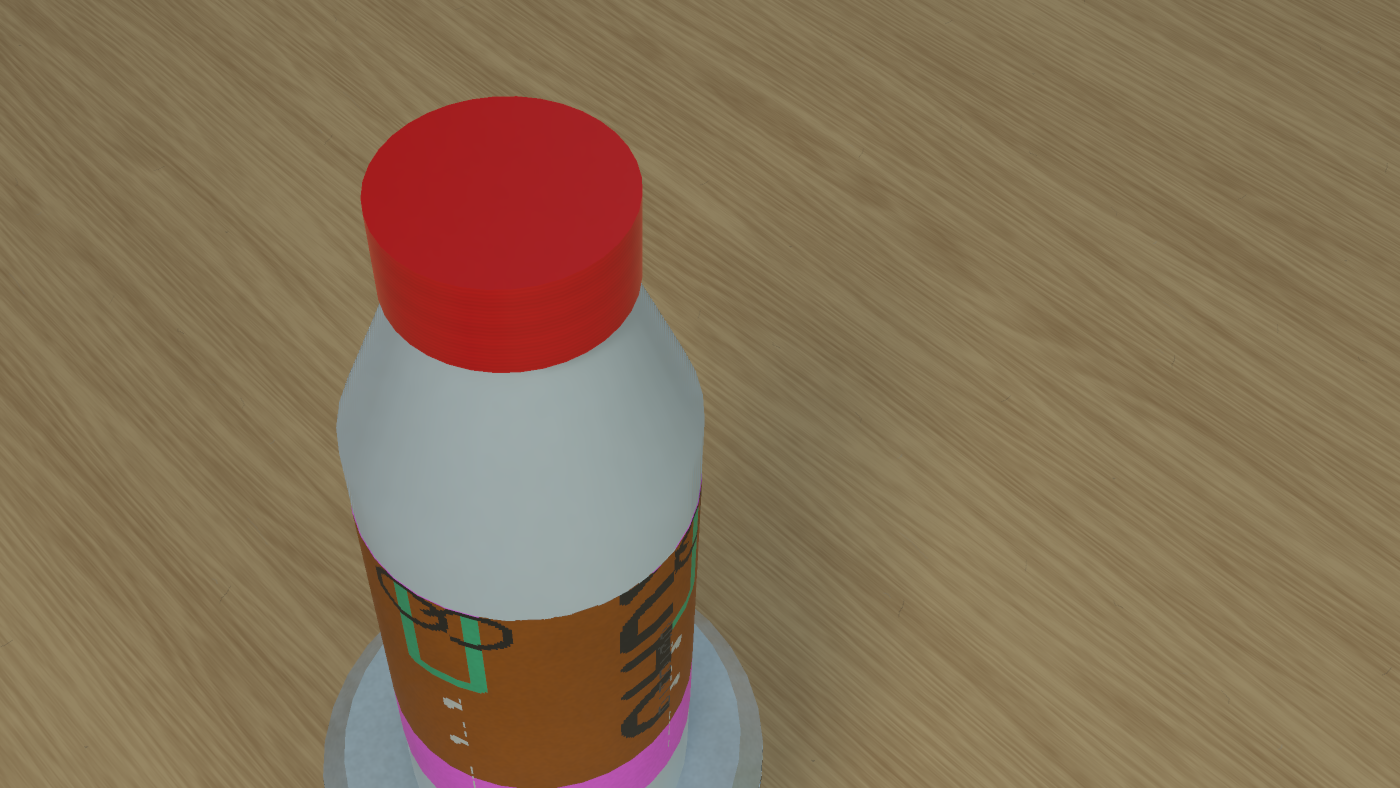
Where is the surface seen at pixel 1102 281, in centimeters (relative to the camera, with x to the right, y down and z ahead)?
(16.2, -4.5, 64.5)

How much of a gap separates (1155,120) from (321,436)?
38.8cm

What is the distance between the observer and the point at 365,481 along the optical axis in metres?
0.189

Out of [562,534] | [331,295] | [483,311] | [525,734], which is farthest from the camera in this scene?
[331,295]

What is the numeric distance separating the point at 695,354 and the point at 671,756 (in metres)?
0.371

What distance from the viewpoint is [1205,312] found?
63.5 cm

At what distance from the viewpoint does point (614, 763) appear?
23.2cm

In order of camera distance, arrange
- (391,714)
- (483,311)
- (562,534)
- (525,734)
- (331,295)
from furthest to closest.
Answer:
1. (331,295)
2. (391,714)
3. (525,734)
4. (562,534)
5. (483,311)

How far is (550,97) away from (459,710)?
0.520 meters

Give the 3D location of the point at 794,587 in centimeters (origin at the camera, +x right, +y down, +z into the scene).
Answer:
(3.2, 6.6, 54.7)

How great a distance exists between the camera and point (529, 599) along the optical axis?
0.192 meters

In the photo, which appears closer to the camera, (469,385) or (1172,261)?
(469,385)

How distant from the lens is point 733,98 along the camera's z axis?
27.92 inches

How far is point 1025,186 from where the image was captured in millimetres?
679

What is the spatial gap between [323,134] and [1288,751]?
17.77 inches

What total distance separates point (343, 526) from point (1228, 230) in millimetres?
379

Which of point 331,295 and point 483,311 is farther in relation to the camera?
point 331,295

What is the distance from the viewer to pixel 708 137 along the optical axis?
692 millimetres

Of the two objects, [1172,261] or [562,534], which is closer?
[562,534]

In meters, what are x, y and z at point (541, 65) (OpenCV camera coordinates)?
(-0.071, -0.148, 0.720)

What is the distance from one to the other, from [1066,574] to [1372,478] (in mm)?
127

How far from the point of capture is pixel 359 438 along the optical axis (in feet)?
0.621

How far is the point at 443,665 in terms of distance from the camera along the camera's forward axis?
208 mm
